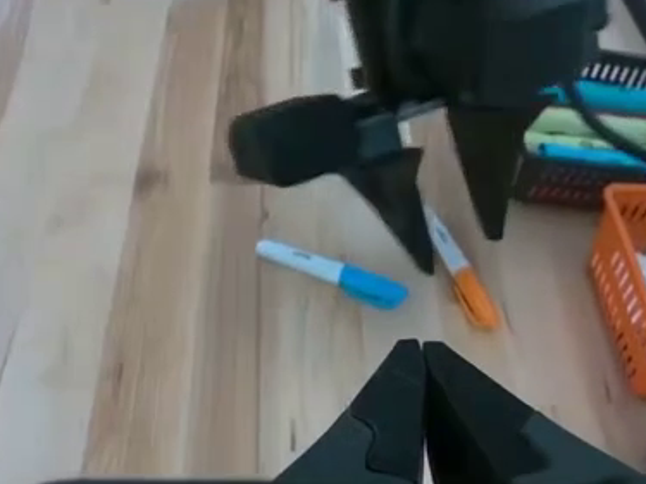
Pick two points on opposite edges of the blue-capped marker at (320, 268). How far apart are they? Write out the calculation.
Physical span ≈ 8.9 cm
Opposite edges: (256, 244), (404, 301)
Span in the image = √((404 - 256)² + (301 - 244)²) = 159 px
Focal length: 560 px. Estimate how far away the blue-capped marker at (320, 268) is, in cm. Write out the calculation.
Depth = focal length · physical span / span in the image = 560 · 8.9 / 159 = 31.3 cm
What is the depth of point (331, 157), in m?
0.236
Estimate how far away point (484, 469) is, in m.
0.065
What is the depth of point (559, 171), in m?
0.331
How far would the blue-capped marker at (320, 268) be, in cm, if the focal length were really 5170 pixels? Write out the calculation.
Depth = focal length · physical span / span in the image = 5170 · 8.9 / 159 = 289.4 cm
